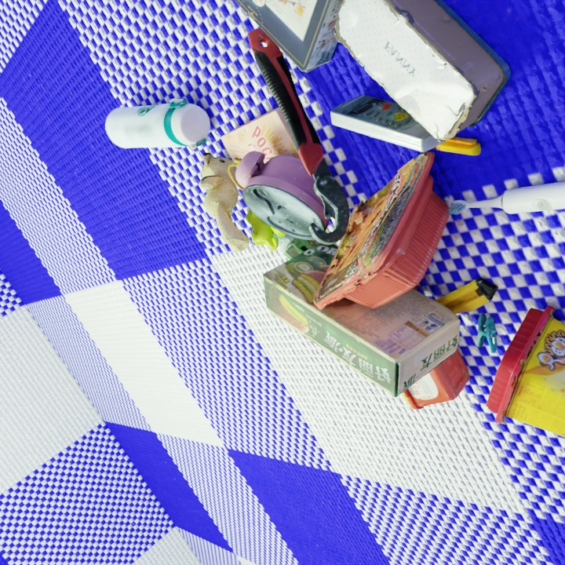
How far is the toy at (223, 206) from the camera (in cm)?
104.9
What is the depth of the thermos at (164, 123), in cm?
110.6
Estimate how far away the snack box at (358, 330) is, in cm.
89.5
